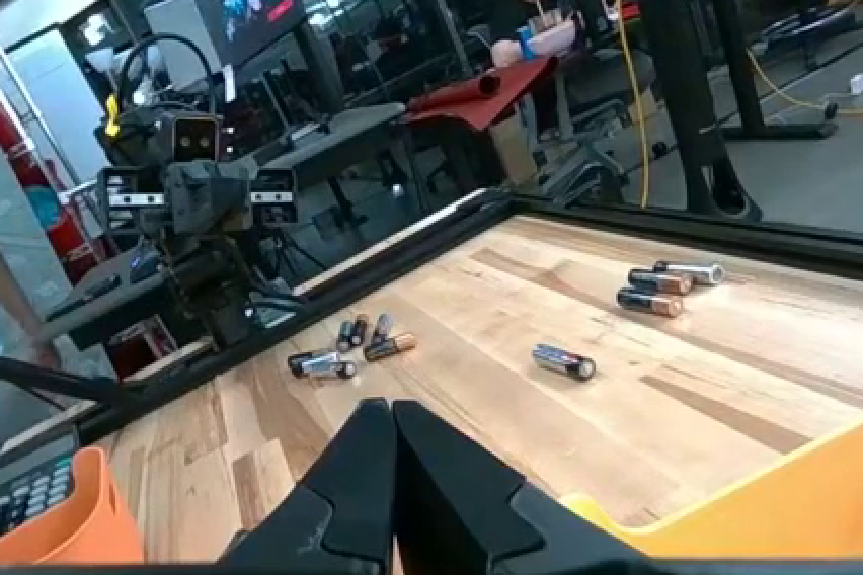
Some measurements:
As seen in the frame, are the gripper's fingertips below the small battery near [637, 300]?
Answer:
yes
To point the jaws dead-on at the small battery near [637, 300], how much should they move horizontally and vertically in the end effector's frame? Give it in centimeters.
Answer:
right by 20.5 cm, down by 10.2 cm
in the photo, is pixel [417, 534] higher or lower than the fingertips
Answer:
lower
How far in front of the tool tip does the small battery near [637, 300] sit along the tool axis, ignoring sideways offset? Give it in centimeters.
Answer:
35.1 cm
